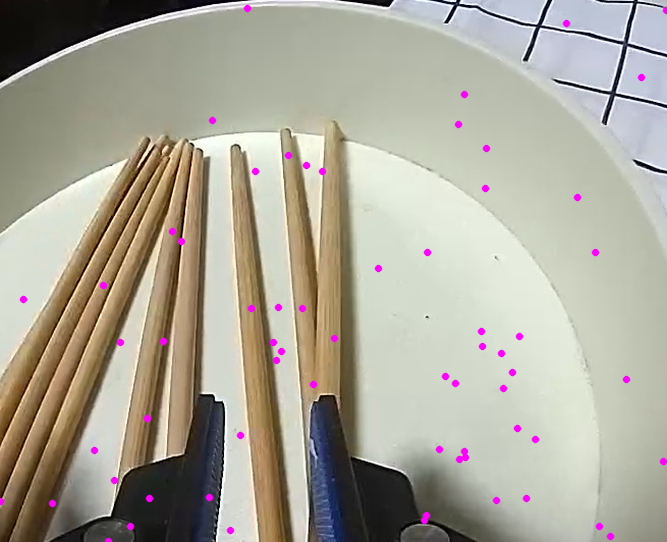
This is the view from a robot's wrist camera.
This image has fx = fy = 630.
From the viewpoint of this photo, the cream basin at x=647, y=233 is 12.5 cm away.
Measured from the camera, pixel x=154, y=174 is 24.1 cm away.
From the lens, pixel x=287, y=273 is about 20.6 cm away.
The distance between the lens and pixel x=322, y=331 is 18.2 cm.
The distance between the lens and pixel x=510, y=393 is 16.5 cm.
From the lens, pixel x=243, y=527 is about 15.6 cm away.
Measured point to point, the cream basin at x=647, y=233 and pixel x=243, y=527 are 12.3 cm apart.
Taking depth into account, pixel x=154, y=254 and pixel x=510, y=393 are 13.3 cm apart.
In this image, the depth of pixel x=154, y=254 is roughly 22.1 cm.
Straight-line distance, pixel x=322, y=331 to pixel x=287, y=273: 3.1 cm.
